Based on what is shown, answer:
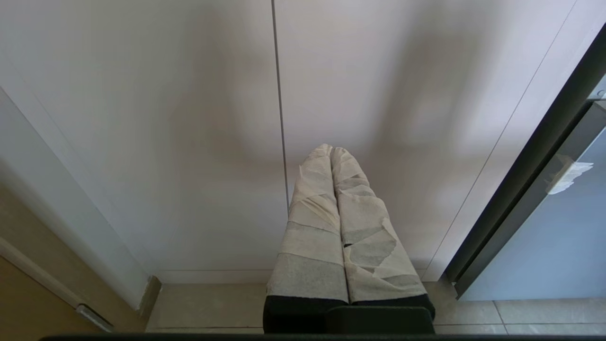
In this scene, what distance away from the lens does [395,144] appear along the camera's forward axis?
0.655m

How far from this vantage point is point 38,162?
1.971ft

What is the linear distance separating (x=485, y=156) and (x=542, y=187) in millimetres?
135

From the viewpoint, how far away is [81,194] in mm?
718

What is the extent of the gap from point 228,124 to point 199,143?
0.083 meters

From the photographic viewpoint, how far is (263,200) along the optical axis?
77.6cm

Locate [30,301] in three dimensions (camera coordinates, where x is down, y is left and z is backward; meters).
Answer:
(0.254, 0.524, -0.608)

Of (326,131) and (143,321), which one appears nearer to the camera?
(326,131)

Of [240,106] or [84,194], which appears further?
[84,194]

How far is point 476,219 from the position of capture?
2.788ft

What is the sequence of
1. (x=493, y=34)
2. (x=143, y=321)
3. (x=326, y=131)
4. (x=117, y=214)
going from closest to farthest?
1. (x=493, y=34)
2. (x=326, y=131)
3. (x=117, y=214)
4. (x=143, y=321)

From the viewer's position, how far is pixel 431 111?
0.598 m

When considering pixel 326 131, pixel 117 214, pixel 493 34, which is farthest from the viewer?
pixel 117 214

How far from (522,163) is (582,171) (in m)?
0.119

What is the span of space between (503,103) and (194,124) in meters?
0.599

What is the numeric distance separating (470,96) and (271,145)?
0.396m

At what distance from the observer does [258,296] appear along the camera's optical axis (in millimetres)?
1064

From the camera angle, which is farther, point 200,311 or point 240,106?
point 200,311

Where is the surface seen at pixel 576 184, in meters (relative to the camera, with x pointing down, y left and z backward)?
(0.027, -0.573, -0.629)

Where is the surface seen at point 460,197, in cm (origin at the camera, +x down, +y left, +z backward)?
(6.4, -41.2, -78.1)

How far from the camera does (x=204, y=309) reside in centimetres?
104.2

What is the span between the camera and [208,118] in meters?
0.599

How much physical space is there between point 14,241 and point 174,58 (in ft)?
1.429
